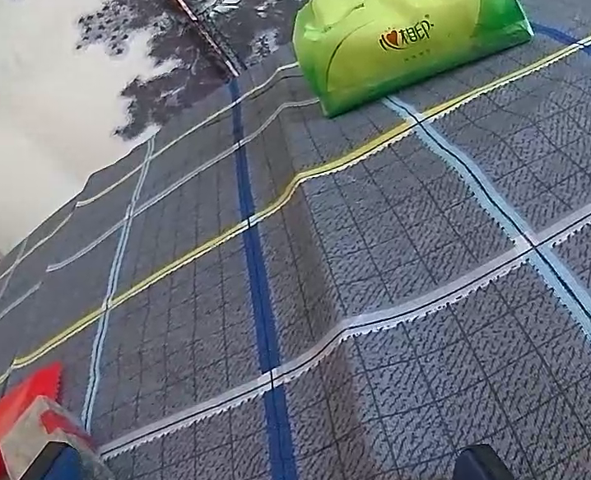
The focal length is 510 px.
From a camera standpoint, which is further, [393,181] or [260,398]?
[393,181]

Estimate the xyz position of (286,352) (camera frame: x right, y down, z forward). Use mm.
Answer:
(-3, 41, 182)

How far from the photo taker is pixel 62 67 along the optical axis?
604 millimetres

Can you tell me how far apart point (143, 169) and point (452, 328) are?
1.237 ft

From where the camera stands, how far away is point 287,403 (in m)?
0.164

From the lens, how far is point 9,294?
44.9 cm

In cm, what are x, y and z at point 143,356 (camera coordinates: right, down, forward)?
(-7.3, 5.5, 23.1)

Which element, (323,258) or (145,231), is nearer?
(323,258)

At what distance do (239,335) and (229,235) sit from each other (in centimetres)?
8.1

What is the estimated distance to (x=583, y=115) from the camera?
188 mm

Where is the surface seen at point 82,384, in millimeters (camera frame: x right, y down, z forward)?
(-114, 75, 247)

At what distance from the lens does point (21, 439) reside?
7.47 inches

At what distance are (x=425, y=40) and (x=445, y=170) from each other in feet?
0.323

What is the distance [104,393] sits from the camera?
0.228 m

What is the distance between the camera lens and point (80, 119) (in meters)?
0.650

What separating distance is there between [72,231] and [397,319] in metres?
0.377

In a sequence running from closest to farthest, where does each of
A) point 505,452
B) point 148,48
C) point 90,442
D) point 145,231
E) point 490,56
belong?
1. point 505,452
2. point 90,442
3. point 490,56
4. point 145,231
5. point 148,48

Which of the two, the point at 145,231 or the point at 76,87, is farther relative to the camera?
the point at 76,87

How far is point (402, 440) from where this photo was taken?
0.420 feet

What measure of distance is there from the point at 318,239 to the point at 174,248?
0.121 meters

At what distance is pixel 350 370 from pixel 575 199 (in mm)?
99

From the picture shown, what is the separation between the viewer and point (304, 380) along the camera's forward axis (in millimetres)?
166

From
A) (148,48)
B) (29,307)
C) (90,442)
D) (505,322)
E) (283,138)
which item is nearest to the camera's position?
(505,322)
